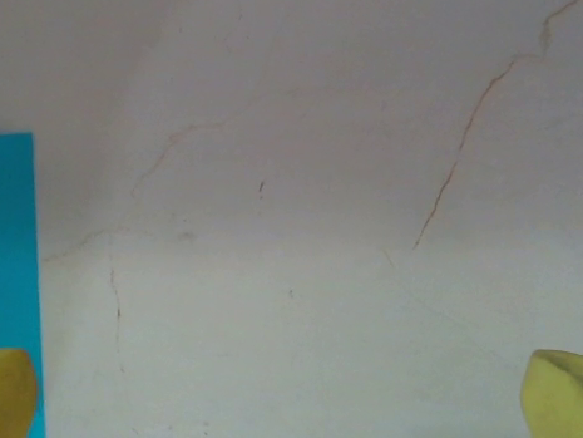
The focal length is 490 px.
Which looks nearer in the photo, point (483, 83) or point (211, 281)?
point (483, 83)

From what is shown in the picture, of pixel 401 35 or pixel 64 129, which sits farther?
pixel 64 129

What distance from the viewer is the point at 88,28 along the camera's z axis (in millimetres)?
208

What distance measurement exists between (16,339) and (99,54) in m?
0.132

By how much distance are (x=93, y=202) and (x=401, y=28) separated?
142 mm

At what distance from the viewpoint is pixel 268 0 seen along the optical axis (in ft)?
0.614

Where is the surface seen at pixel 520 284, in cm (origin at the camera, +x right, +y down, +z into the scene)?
(7.5, 2.1, 16.5)

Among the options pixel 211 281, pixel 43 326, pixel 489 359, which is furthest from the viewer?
pixel 43 326

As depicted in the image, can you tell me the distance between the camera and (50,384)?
0.696 feet

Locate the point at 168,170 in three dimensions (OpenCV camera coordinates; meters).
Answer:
(-0.050, -0.020, 0.198)

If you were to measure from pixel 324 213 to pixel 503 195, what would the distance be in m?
0.061

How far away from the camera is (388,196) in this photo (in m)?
0.176

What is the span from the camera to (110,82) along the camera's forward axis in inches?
8.07

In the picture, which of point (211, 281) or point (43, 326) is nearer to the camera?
point (211, 281)

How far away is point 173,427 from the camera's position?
0.647 ft

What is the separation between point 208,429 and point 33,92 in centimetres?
16.4

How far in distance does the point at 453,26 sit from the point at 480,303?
3.74 inches

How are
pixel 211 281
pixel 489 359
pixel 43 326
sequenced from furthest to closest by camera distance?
pixel 43 326, pixel 211 281, pixel 489 359

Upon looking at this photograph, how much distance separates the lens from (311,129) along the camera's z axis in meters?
0.183

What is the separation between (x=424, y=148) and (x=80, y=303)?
0.154 metres

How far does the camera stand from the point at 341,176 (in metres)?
0.180

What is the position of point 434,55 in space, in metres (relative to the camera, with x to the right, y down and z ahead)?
(0.050, -0.057, 0.172)

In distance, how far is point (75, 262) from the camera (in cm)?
20.9
